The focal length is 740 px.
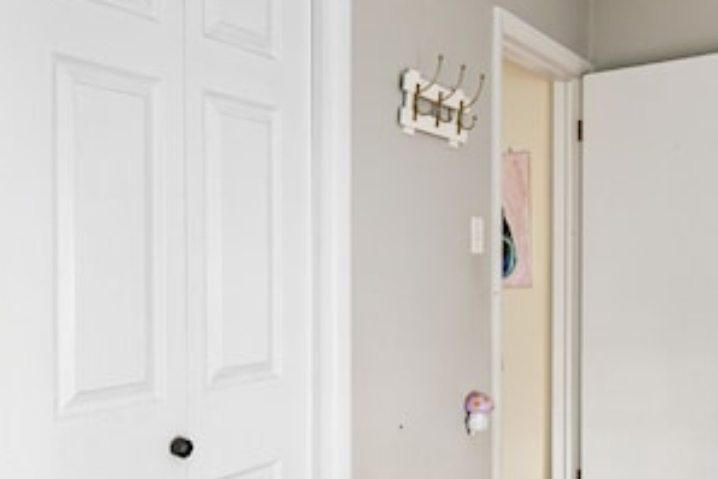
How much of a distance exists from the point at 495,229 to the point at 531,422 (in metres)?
1.35

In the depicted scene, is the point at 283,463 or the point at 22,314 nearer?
the point at 22,314

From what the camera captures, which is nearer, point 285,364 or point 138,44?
point 138,44

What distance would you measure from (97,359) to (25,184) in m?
0.31

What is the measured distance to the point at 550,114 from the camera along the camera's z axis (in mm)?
3273

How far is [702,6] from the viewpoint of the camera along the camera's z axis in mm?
2910

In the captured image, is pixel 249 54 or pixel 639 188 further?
pixel 639 188

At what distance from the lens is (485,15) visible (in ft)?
7.82

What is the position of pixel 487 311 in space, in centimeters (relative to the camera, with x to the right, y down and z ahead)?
(42, 23, 237)

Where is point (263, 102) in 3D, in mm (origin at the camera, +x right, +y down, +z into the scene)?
(-201, -290, 1600)

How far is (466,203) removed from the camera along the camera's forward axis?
2.26 metres

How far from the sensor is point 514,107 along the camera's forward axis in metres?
3.46

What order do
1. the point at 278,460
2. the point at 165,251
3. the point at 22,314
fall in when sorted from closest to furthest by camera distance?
1. the point at 22,314
2. the point at 165,251
3. the point at 278,460

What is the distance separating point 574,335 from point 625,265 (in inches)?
15.2

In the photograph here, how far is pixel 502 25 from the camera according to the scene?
247 centimetres

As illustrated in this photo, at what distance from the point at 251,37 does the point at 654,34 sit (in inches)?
81.1

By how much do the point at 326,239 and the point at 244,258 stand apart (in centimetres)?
23

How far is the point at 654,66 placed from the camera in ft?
9.43

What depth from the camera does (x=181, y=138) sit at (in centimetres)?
141

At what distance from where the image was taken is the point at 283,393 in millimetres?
1650

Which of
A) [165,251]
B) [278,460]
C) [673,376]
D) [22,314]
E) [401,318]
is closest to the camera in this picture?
[22,314]

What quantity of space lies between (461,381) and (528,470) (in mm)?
1358

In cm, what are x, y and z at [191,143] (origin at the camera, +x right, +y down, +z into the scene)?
(-32, -18, 143)
